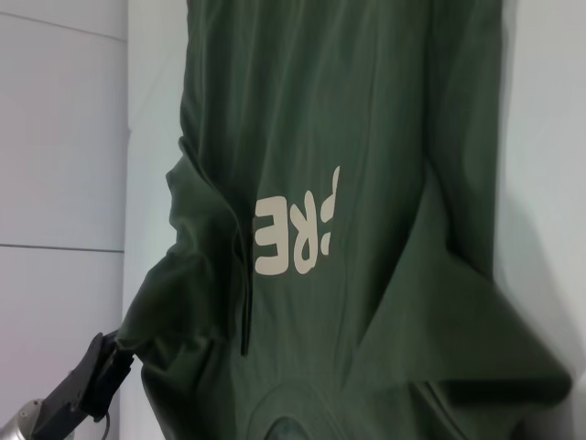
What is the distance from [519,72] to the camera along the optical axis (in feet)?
0.70

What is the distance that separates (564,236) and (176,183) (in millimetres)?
358

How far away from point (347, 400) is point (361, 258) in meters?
0.07

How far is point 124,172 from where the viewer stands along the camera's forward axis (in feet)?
3.27

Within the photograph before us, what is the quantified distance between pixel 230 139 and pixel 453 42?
27.2 centimetres

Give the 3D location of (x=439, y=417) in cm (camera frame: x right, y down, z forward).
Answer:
(5.4, 7.4, 21.3)

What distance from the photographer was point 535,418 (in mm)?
196

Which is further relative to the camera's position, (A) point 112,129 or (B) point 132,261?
(A) point 112,129

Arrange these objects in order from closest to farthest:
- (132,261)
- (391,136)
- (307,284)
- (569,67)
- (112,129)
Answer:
1. (569,67)
2. (391,136)
3. (307,284)
4. (132,261)
5. (112,129)

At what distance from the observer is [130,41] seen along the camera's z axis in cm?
99.0

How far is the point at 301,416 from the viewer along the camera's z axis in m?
0.34

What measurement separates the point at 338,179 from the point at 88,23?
0.89 metres

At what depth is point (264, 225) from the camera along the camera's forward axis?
15.84 inches

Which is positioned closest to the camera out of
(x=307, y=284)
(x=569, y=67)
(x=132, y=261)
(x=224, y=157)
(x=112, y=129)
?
(x=569, y=67)

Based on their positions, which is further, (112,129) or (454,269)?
(112,129)

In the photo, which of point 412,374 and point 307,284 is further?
point 307,284

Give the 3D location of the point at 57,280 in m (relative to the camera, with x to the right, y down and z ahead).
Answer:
(-0.395, 0.094, 0.917)

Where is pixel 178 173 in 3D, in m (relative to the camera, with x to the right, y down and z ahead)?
(-0.105, -0.044, 0.487)

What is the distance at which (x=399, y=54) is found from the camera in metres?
0.27

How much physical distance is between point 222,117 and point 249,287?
16.9cm

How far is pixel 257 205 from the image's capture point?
41.0 centimetres

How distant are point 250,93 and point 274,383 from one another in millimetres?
215

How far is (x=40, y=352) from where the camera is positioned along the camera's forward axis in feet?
2.90
